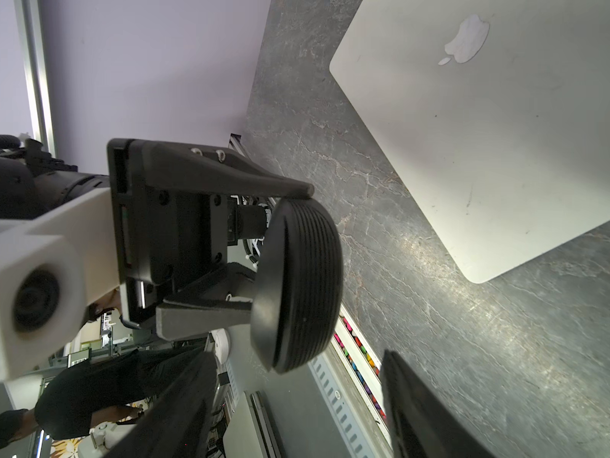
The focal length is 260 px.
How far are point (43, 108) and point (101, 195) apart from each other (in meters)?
0.579

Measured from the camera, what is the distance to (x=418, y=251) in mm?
256

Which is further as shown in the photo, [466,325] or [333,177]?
[333,177]

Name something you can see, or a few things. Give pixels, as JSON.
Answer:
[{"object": "mouse", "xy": [296, 285]}]

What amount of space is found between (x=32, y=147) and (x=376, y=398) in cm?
38.7

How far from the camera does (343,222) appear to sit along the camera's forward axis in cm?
33.9

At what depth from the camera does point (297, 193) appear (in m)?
0.124

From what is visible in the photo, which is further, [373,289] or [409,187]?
[373,289]

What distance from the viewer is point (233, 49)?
556mm

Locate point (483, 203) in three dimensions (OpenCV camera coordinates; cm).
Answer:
(13.6, -1.8, 20.1)

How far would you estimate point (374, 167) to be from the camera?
0.297 metres

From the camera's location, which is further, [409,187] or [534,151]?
[409,187]

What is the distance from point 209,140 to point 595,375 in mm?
713

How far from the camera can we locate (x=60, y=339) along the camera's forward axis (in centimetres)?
7.9

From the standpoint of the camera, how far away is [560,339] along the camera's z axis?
178 mm

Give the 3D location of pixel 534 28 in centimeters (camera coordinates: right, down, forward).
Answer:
(15.9, -13.0, 18.1)

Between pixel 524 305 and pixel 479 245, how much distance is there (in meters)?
0.047

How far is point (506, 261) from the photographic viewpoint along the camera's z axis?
191 millimetres
